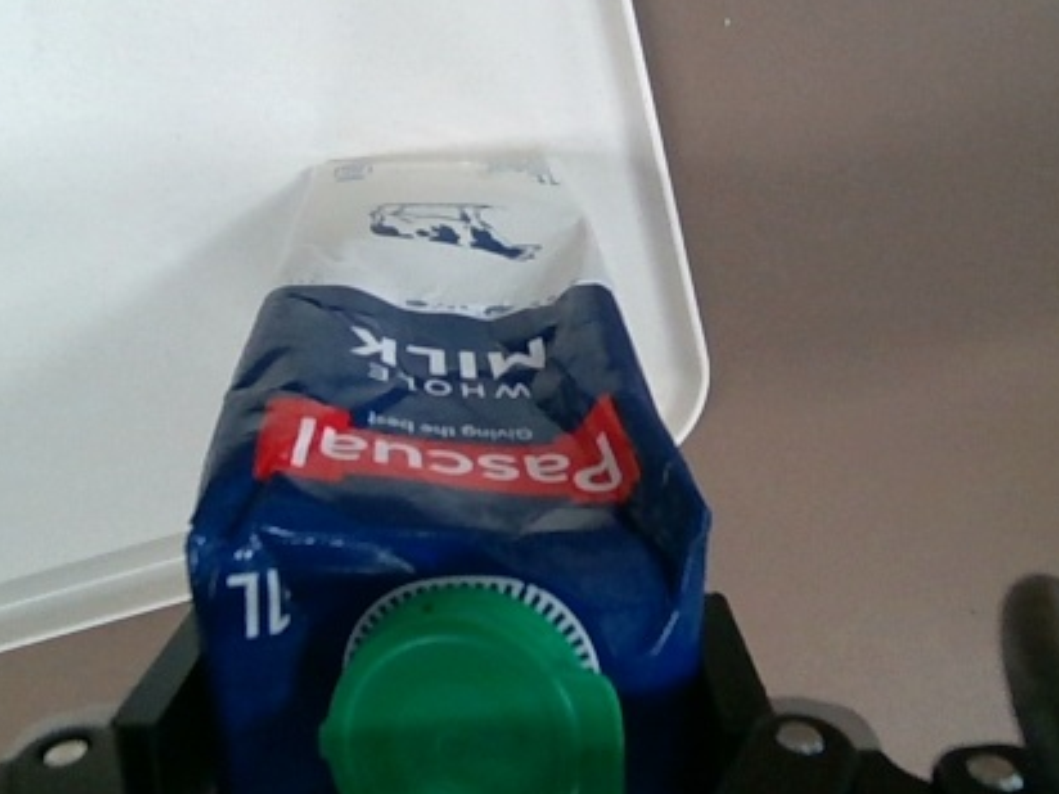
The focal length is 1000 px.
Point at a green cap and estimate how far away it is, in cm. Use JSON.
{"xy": [471, 741], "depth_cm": 11.2}
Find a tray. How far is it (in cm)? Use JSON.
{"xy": [14, 124], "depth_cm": 28.6}
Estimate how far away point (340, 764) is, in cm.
11.2
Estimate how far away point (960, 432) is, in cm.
35.2
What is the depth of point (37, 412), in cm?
31.3
